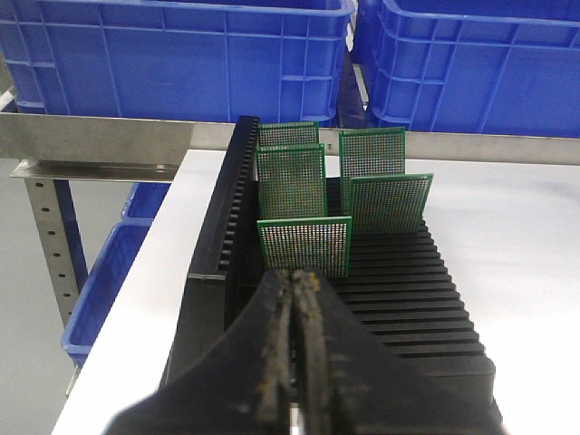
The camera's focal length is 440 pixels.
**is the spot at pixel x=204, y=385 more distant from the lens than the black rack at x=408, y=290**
no

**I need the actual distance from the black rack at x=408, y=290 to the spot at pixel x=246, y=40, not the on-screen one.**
about 341 mm

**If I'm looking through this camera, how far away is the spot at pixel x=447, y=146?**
about 587 mm

